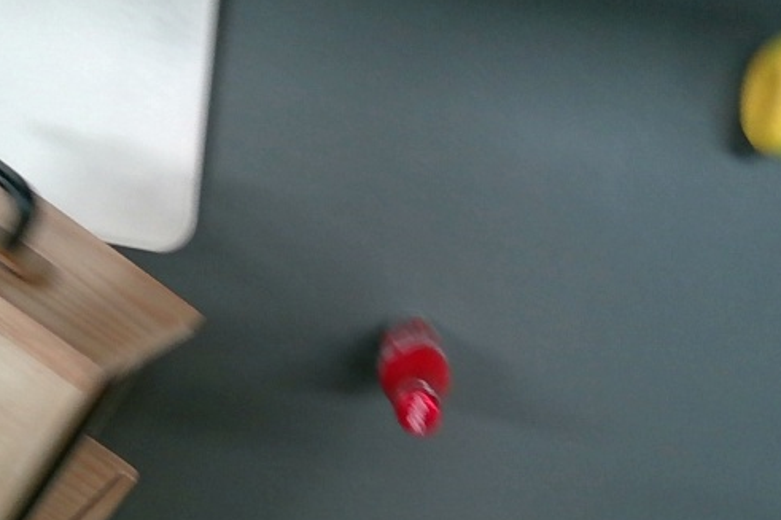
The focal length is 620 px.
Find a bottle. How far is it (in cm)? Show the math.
Location: (412, 358)
Edges: (383, 391), (448, 365)
Apparent size = √((448 - 383)² + (391 - 365)²) = 70 px
Actual size ≈ 5.2 cm
Depth = focal length × actual size / apparent size = 620 × 5.2 / 70 = 46.1 cm
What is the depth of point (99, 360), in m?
0.266
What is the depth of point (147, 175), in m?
0.542
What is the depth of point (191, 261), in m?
0.560
